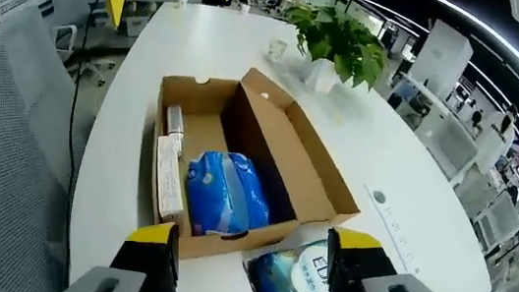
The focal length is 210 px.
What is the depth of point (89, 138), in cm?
29.4
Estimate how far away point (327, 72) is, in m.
0.651
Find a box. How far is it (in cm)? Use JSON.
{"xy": [248, 117], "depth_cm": 35.3}
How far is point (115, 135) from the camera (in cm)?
32.1
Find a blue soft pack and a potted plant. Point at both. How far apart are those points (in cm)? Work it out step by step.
Blue soft pack: at (226, 198), depth ≈ 24.0 cm
Potted plant: at (342, 46), depth ≈ 55.4 cm
Gap across the image ≈ 45.8 cm
Depth gap = 55.4 − 24.0 = 31.4 cm
Total distance = √(gap across the image² + depth gap²) = √(45.8² + 31.4²) = 55.5 cm
